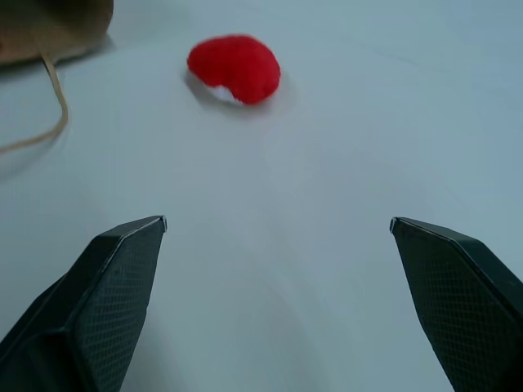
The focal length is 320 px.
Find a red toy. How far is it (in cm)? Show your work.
Location: (234, 67)
Edges: (207, 39), (268, 98)
Size in the image = √((268 − 207)² + (98 − 39)²) = 85 px
Real size ≈ 5.9 cm
Depth = focal length × real size ÷ size in the image = 320 × 5.9 ÷ 85 = 22.2 cm
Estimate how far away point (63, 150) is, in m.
0.181
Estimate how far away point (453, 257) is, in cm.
7.1
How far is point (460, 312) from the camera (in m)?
0.068
